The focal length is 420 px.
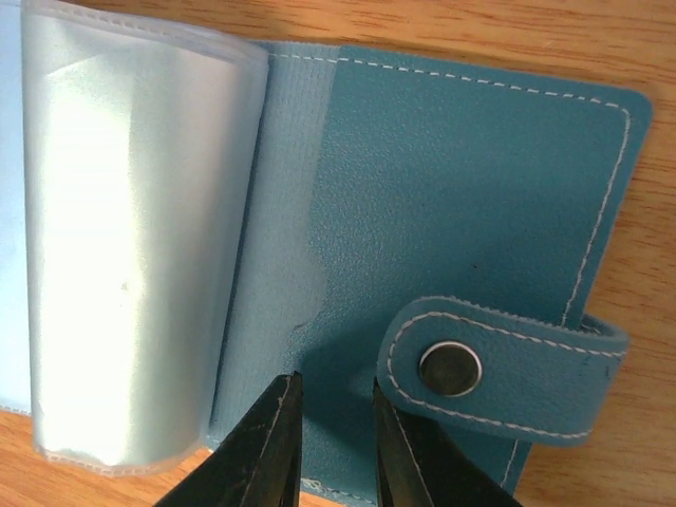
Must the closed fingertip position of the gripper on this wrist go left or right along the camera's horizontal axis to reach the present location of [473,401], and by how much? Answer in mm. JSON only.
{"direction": "right", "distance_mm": 24}

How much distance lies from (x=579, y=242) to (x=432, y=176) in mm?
31

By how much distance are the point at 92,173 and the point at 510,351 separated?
84 millimetres

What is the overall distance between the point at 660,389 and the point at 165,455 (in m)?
0.108

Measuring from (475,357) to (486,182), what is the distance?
3.4 cm

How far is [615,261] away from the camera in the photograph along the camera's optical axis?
0.267ft

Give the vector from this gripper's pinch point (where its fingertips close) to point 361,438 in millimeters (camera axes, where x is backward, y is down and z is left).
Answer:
(-1, 10, -6)

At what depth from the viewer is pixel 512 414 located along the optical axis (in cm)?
7.3

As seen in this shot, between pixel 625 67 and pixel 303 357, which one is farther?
pixel 303 357

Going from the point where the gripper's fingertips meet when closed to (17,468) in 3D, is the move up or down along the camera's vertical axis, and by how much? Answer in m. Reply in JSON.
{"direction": "down", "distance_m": 0.039}

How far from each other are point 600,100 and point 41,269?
11.5cm

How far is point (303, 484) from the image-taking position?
0.103 metres

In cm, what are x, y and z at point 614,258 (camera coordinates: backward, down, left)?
(-8.1, 0.2, -5.5)

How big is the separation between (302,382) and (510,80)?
0.259 feet

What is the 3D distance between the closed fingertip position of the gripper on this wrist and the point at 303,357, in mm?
12

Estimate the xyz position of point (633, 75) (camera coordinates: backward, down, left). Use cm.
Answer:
(-7.7, -3.3, -5.6)

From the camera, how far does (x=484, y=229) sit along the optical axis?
0.084 metres

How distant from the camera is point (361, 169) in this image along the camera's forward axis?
0.288 feet

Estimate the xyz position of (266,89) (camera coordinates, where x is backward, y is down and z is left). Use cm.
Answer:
(-9.2, -3.6, 1.5)

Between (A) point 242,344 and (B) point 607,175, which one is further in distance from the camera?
(A) point 242,344

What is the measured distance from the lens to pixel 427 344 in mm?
75

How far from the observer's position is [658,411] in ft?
0.272

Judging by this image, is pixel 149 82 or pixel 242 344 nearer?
pixel 149 82

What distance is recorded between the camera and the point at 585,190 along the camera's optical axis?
0.079 meters

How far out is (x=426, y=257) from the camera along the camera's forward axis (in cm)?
8.7
